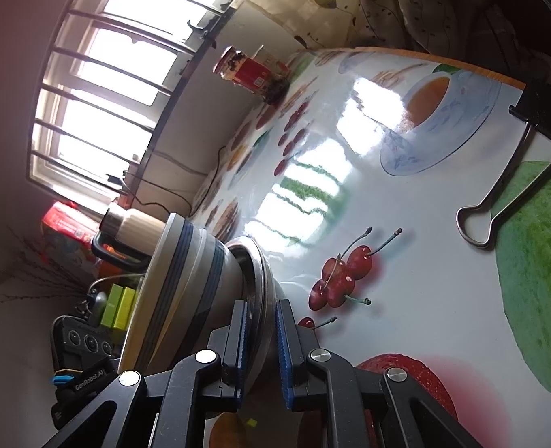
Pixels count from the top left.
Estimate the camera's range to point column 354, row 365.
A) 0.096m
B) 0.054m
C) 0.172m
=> A) 0.096m
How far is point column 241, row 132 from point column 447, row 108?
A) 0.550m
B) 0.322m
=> A) 0.550m
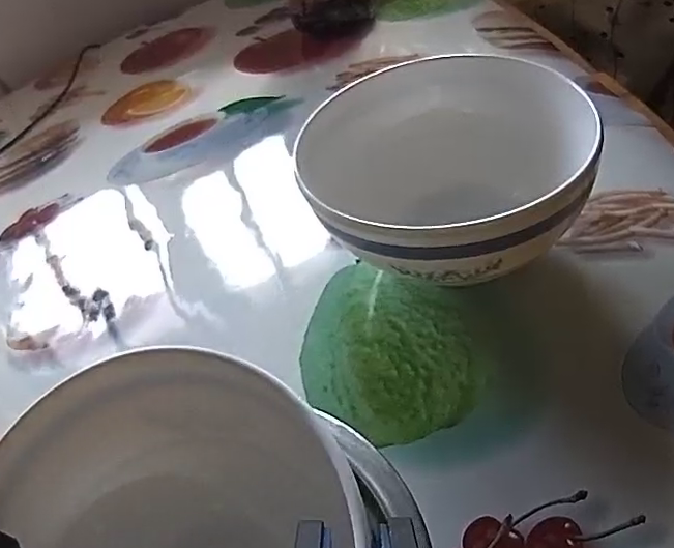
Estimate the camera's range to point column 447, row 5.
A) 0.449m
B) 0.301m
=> A) 0.449m
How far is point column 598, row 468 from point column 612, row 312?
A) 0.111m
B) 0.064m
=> B) 0.064m
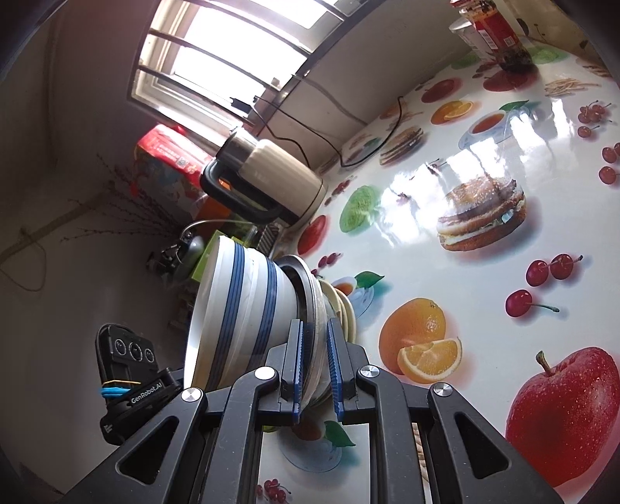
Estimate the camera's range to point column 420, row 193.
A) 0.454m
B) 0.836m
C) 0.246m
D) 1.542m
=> C) 0.246m
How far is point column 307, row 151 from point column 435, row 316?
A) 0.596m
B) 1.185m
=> A) 0.596m
